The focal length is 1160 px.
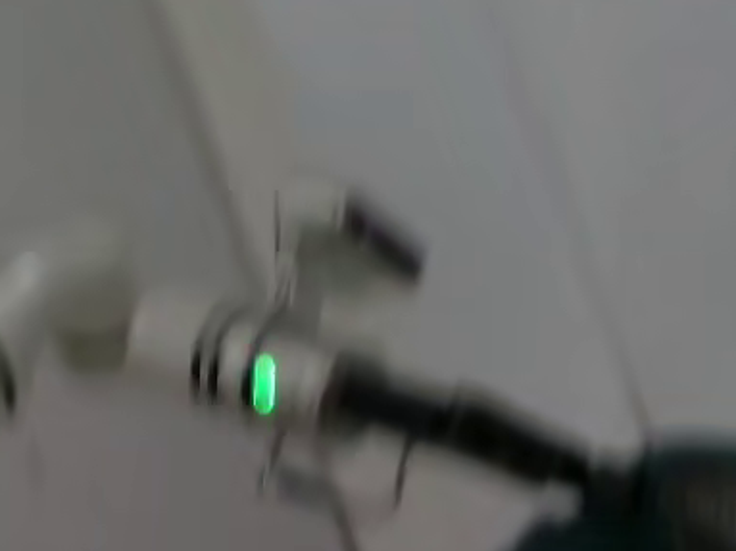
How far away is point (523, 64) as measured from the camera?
0.831 m

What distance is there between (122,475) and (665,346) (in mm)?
919

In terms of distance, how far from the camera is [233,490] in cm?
156.0

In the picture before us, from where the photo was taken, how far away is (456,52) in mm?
900

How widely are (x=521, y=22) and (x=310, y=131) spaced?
1.414 ft

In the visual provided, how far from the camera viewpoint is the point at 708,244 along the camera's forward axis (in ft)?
2.412

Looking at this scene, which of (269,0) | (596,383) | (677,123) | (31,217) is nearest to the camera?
(677,123)

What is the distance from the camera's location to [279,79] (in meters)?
1.238

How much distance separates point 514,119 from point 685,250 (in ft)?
0.575

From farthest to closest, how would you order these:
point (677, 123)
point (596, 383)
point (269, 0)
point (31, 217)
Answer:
point (31, 217), point (269, 0), point (596, 383), point (677, 123)

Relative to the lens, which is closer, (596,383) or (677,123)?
(677,123)

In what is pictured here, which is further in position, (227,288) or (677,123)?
(227,288)

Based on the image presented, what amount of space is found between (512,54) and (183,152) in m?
0.808

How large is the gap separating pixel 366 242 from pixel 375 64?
495mm

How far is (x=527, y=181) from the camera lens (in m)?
0.879

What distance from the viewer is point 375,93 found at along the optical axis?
1044mm

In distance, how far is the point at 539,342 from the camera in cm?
95.1

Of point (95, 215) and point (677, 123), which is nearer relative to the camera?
point (677, 123)

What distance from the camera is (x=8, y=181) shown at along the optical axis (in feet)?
4.967

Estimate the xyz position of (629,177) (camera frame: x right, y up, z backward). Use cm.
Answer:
(17.0, 6.3, -77.7)

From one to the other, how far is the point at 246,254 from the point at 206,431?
0.247 meters

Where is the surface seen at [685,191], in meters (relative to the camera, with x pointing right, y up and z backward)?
(0.194, 0.051, -0.735)

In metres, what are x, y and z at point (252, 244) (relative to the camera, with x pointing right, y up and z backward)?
(-0.156, 0.042, -1.568)
